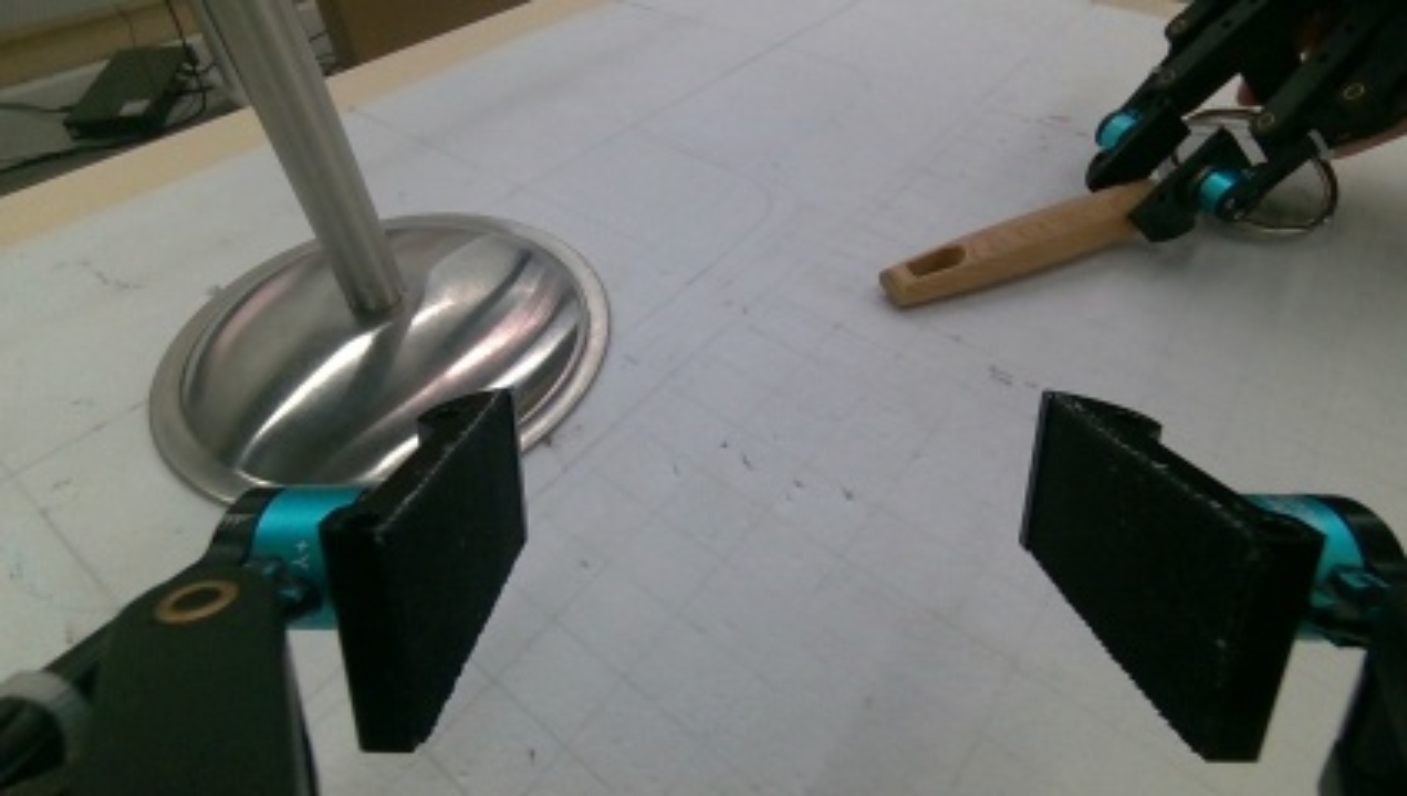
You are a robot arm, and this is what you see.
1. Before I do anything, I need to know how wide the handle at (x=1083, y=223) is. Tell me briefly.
Somewhere near 2.1 centimetres.
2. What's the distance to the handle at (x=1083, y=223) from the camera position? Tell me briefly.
27.0 centimetres from the camera.
